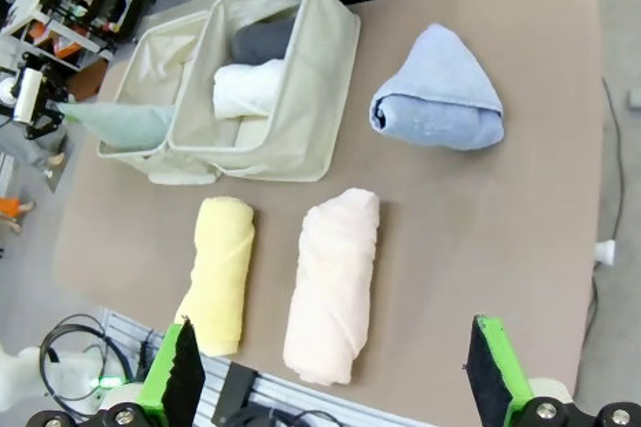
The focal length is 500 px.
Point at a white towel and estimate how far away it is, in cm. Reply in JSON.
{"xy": [328, 323], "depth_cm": 56.8}
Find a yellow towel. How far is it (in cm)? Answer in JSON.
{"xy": [212, 304], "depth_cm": 68.1}
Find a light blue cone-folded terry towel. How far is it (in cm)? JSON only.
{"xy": [441, 100], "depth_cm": 50.8}
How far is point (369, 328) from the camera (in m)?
0.611
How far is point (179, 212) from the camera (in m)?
0.879
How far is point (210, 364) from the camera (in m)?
0.923
